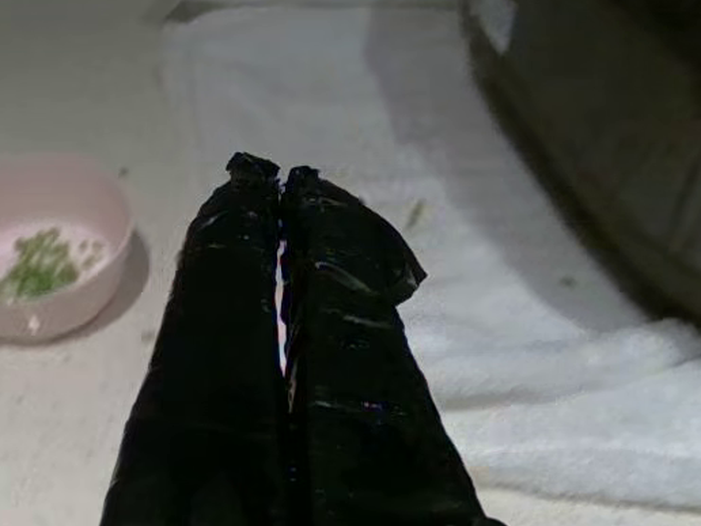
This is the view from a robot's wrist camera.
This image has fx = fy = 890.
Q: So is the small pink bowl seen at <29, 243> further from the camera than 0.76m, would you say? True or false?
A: False.
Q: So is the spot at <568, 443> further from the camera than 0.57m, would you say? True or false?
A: False.
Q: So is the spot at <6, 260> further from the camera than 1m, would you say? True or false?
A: False.
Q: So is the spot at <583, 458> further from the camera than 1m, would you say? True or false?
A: False.
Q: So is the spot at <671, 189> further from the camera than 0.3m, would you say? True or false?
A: True.
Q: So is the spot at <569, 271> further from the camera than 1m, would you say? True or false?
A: False.
